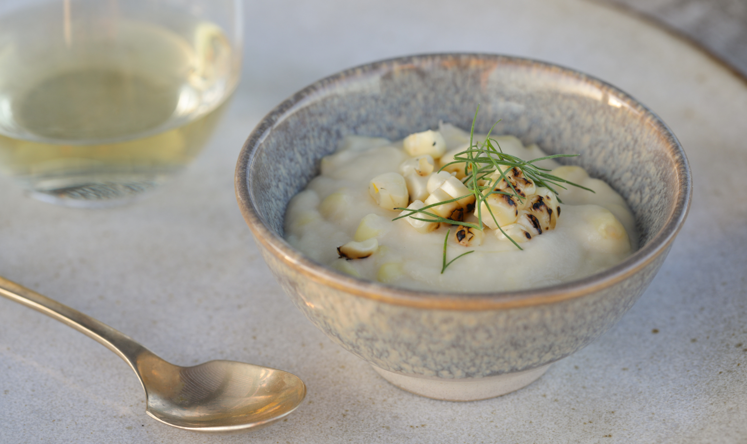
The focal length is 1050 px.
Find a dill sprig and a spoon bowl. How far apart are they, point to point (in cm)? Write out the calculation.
Dill sprig: pixel (482, 172), depth ≈ 28.0 cm
Spoon bowl: pixel (217, 394), depth ≈ 27.0 cm
Difference in the image plane ≈ 9.0 cm
Depth difference = 28.0 - 27.0 = 1.0 cm
Distance = √(difference in the image plane² + depth difference²) = √(9.0² + 1.0²) = 9.1 cm
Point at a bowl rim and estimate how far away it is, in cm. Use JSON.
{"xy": [433, 295], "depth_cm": 22.7}
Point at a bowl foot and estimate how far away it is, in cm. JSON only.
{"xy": [462, 383], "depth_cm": 26.4}
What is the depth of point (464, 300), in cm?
22.7
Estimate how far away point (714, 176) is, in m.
0.351
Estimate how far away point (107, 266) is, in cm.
32.0
